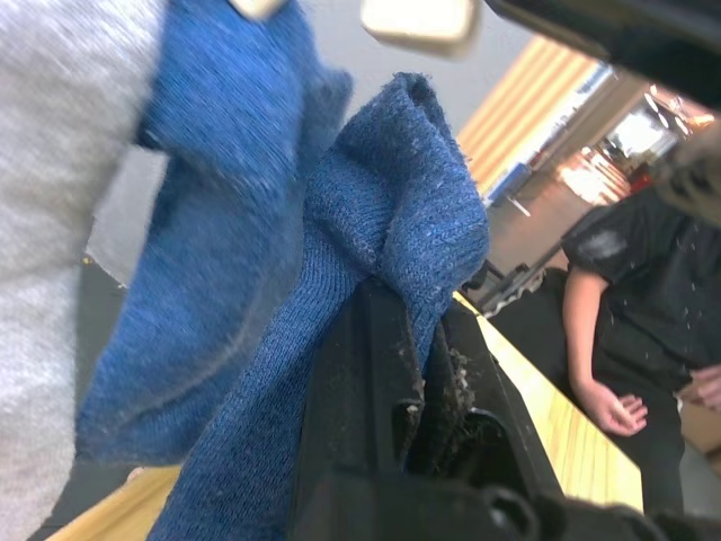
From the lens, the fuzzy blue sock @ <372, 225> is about 91 mm away.
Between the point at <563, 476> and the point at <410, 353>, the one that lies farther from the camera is the point at <563, 476>.
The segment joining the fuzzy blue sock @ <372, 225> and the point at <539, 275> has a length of 933 mm.
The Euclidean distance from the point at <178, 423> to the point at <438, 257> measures 67 mm.
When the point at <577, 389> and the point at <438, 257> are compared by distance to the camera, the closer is the point at <438, 257>.
